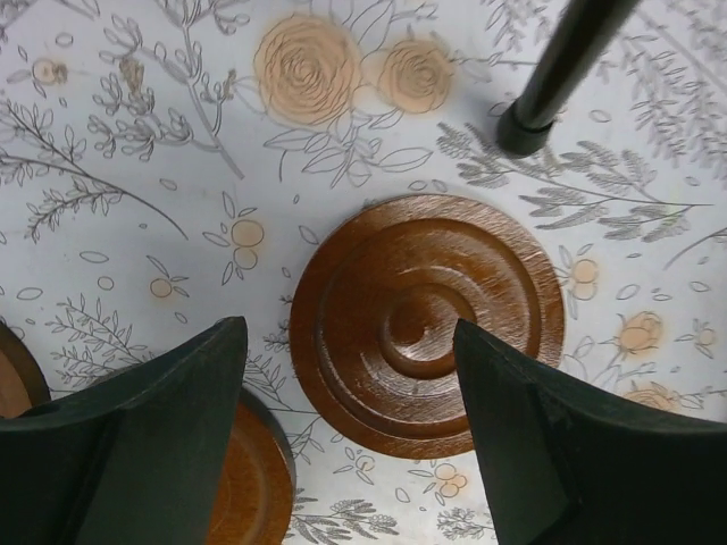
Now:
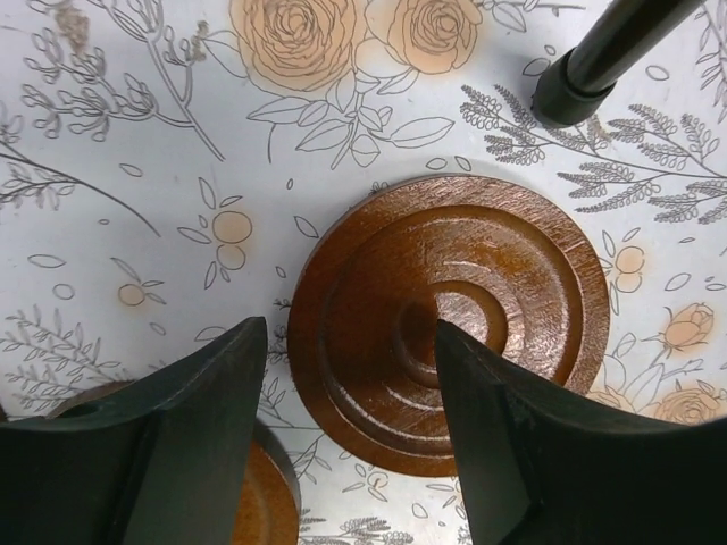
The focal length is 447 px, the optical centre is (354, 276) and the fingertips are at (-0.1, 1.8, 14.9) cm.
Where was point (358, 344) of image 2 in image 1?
[349, 336]
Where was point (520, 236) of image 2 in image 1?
[487, 247]
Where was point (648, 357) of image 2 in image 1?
[605, 358]
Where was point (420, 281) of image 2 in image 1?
[403, 282]
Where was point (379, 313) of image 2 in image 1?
[367, 310]
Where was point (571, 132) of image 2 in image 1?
[530, 162]
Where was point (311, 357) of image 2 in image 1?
[309, 347]
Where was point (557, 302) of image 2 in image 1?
[519, 305]
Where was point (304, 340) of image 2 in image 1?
[304, 331]
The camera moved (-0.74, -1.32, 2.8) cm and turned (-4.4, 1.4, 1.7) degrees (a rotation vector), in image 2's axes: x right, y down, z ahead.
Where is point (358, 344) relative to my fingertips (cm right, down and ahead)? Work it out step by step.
Match in image 1: (349, 336)
Lens distortion: small
Corrected for the turn = (349, 336) rotated by (4.4, -1.4, -1.7) degrees = (339, 302)
Shift in y = 302 − 344 = -42 px
Pixels from centre = 302 − 276 = 26 px
Depth = (focal length × move down − pixels from centre × move ahead) / shift = (447 × (-1.32) − 26 × 2.8) / (-42) = (-590.04 − 72.8) / (-42) = -662.84 / (-42) = 15.8 cm
Right of the camera = (x − centre x) × depth / focal length = (358 − 354) × 15.8 / 447 = 0.1 cm
Down from the camera = (y − centre y) × depth / focal length = (344 − 276) × 15.8 / 447 = 2.4 cm
From the fingertips = (right, down, depth) − fingertips = (0.1, 2.4, 15.8) − (-0.1, 1.8, 14.9) = (0.2, 0.6, 0.9) cm
If I closed now, would that point be between the fingertips? maybe
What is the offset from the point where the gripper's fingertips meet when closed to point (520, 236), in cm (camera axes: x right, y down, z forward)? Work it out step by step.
Match in image 1: (487, 247)
Lens distortion: small
Corrected for the turn = (487, 247) rotated by (4.4, -1.4, -1.7) degrees = (475, 209)
Shift in x = 475 − 520 = -45 px
Pixels from centre = 475 − 354 = 121 px
Depth = (focal length × move right − pixels from centre × move ahead) / shift = (447 × (-0.74) − 121 × 2.8) / (-45) = (-330.78 − 338.8) / (-45) = -669.58 / (-45) = 14.9 cm
Right of the camera = (x − centre x) × depth / focal length = (520 − 354) × 14.9 / 447 = 5.5 cm
Down from the camera = (y − centre y) × depth / focal length = (236 − 276) × 14.9 / 447 = -1.3 cm
From the fingertips = (right, down, depth) − fingertips = (5.5, -1.3, 14.9) − (-0.1, 1.8, 14.9) = (5.6, -3.1, 0.0) cm
If I closed now, would that point be between the fingertips? no
